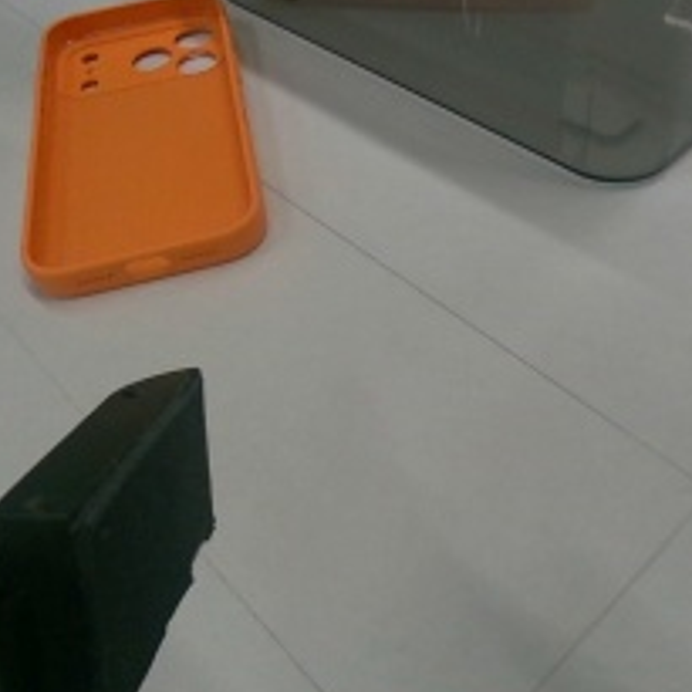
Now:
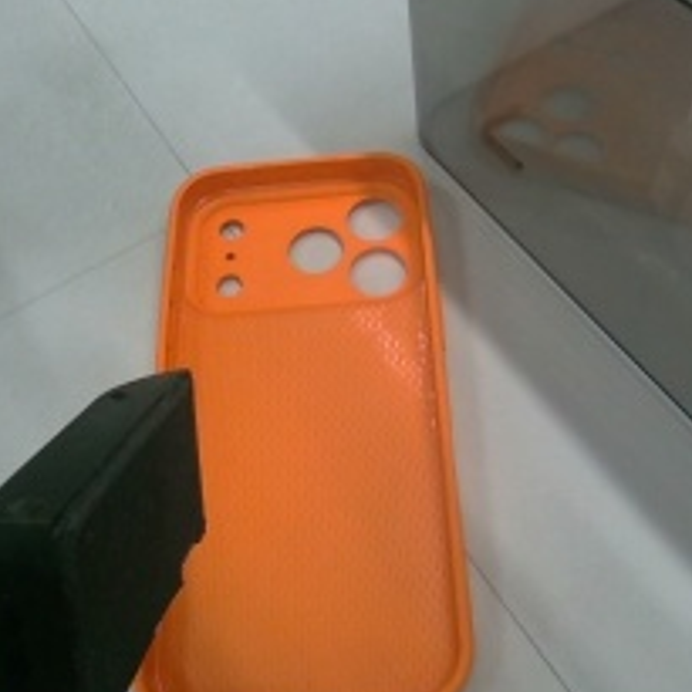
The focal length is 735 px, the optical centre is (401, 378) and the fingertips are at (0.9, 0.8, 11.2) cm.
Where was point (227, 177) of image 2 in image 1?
[81, 21]
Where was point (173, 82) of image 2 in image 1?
out of view
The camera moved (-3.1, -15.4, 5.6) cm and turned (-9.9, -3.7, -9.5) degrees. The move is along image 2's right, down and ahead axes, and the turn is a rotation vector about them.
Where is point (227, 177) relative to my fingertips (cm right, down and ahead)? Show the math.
Same point in image 1: (81, 21)
Lens distortion: small
Corrected for the turn = (81, 21) rotated by (9.9, 3.7, 9.5) degrees = (182, -191)
Shift in y = -191 − 177 = -368 px
Pixels from centre = -191 − 378 = -569 px
Depth = (focal length × move down − pixels from centre × move ahead) ÷ shift = (735 × (-15.4) − (-569) × 5.6) ÷ (-368) = (-11319 − (-3186.4)) ÷ (-368) = -8132.6 ÷ (-368) = 22.1 cm
Right of the camera = (x − centre x) × depth ÷ focal length = (227 − 401) × 22.1 ÷ 735 = -5.2 cm
Down from the camera = (y − centre y) × depth ÷ focal length = (177 − 378) × 22.1 ÷ 735 = -6.0 cm
From the fingertips = (right, down, depth) − fingertips = (-5.2, -6.0, 22.1) − (0.9, 0.8, 11.2) = (-6.1, -6.8, 10.9) cm
Between the fingers? no
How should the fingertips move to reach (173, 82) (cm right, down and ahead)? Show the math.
Same point in image 1: out of view, so can't triangulate
Depth ≈ 25.6 cm
Right of the camera = (x − centre x) × depth ÷ focal length = (173 − 401) × 25.6 ÷ 735 = -7.9 cm
Down from the camera = (y − centre y) × depth ÷ focal length = (82 − 378) × 25.6 ÷ 735 = -10.3 cm
From the fingertips = (right, down, depth) − fingertips = (-7.9, -10.3, 25.6) − (0.9, 0.8, 11.2) = (-8.8, -11.1, 14.4) cm
Between the fingers? no
